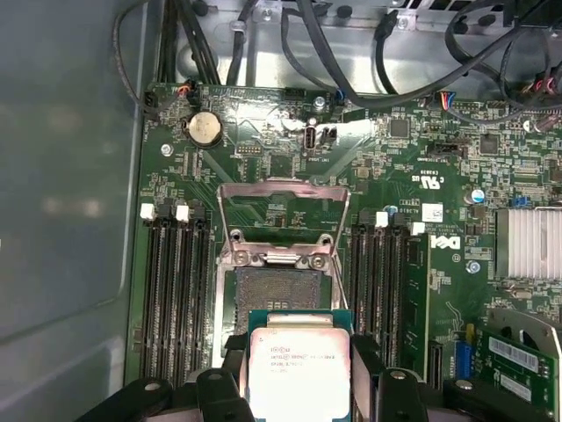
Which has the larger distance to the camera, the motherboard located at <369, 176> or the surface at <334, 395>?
The motherboard located at <369, 176>

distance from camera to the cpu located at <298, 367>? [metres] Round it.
Roughly 0.14 metres

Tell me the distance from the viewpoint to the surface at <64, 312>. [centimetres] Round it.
Roughly 15 centimetres

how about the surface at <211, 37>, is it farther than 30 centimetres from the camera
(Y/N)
N

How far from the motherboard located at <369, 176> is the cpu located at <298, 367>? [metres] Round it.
Roughly 0.13 metres

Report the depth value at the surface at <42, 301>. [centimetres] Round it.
Roughly 14 centimetres

